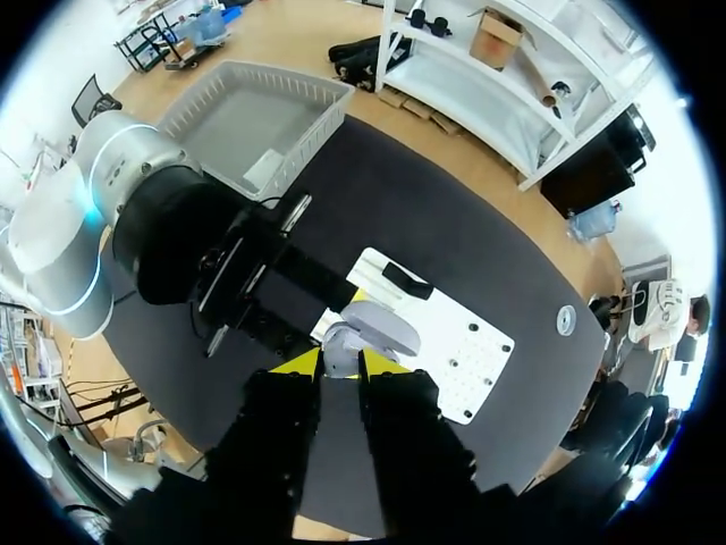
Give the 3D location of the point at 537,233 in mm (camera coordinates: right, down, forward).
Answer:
(1160, -197, 1139)

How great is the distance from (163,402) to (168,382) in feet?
0.174

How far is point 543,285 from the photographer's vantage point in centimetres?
34.0

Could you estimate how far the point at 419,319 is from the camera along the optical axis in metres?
0.319

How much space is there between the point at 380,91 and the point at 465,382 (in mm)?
1602

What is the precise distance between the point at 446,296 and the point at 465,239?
101 millimetres

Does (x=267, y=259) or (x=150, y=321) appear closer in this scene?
(x=267, y=259)

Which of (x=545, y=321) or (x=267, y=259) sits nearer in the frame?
(x=267, y=259)

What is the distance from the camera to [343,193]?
1.167 ft

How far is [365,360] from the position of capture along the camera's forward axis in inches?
4.04

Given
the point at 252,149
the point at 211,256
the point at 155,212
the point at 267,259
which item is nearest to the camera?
the point at 155,212

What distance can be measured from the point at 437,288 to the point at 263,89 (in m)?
0.511

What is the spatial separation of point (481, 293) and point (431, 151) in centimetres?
113.6

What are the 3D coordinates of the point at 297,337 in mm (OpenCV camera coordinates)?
(-33, 46, 145)

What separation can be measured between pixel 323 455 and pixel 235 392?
6.69 inches

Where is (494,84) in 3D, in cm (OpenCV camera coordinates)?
(100.4, -125.4, 107.4)

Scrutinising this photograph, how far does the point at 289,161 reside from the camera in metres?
0.289

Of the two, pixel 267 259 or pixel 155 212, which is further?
pixel 267 259

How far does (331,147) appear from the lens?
37.1 centimetres

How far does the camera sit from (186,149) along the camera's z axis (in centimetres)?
36.7

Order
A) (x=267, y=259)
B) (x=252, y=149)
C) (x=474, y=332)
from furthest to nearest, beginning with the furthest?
(x=252, y=149) > (x=474, y=332) > (x=267, y=259)

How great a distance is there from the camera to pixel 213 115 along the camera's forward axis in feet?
1.257

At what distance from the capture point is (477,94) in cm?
113.5
